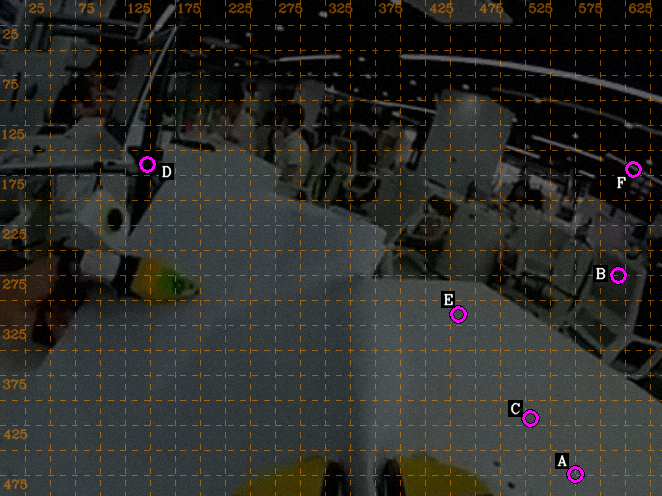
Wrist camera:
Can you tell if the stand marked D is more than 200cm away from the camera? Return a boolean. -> false
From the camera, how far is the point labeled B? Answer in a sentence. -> The depth of the point labeled B is 164.6cm.
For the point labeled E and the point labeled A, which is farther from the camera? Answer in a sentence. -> Of the pair the point labeled E and the point labeled A, the one farther out is the point labeled E.
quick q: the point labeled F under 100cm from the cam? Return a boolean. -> false
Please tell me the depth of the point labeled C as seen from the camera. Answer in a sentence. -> Seen from the camera, the point labeled C lies at a depth of 45.5cm.
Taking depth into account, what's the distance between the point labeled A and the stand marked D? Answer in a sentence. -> distance from the point labeled A to the stand marked D is roughly 91.7cm
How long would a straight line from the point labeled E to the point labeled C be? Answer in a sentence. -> Measured in 3D, the distance from the point labeled E to the point labeled C is 32.7cm.
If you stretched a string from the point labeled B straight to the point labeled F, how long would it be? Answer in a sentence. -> Going straight from the point labeled B to the point labeled F covers 103.3cm.
